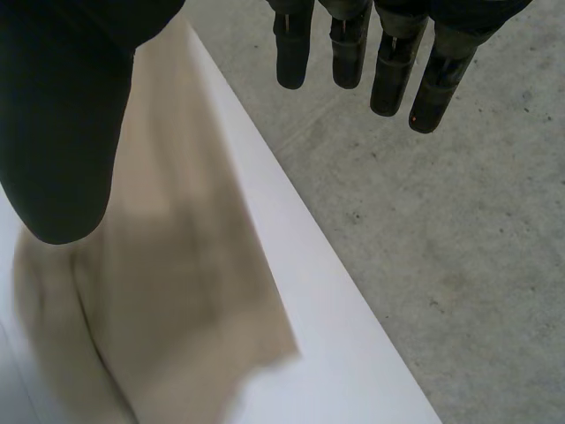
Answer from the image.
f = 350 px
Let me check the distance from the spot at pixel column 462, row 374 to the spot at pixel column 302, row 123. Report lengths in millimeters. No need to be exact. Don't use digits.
Five hundred forty-two millimetres.
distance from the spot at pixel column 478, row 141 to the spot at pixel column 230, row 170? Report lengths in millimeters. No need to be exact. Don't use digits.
Four hundred six millimetres.
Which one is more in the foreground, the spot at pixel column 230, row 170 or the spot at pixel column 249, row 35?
The spot at pixel column 230, row 170.
